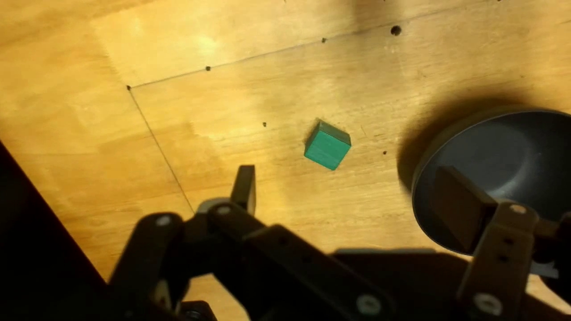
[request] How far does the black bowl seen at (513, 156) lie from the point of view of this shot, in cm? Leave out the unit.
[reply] 39.9
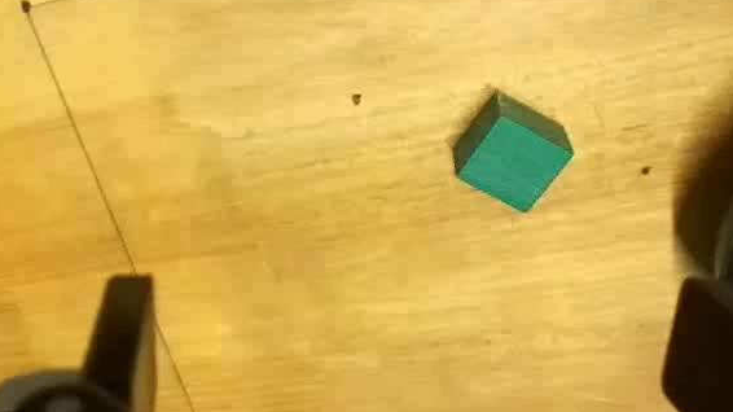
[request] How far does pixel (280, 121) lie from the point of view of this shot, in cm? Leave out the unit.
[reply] 50.5
